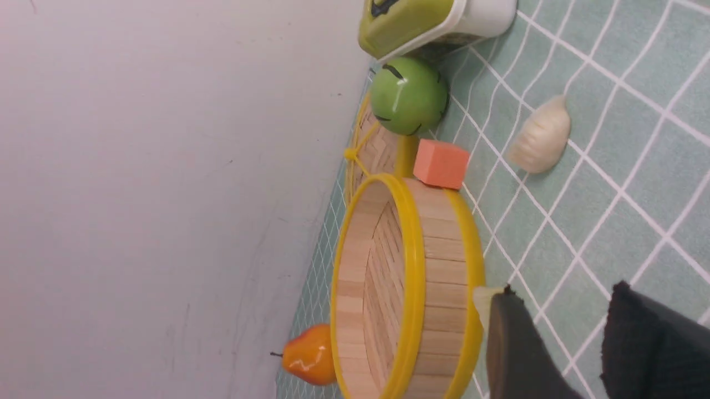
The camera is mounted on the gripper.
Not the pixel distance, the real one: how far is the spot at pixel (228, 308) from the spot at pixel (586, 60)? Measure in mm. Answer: about 817 mm
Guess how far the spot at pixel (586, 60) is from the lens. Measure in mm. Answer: about 321 mm
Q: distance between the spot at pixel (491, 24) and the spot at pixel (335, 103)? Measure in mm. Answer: about 434 mm
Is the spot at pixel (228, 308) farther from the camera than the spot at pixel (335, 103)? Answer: yep
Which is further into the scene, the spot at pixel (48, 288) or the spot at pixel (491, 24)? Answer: the spot at pixel (48, 288)
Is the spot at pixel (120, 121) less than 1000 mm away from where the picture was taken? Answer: yep
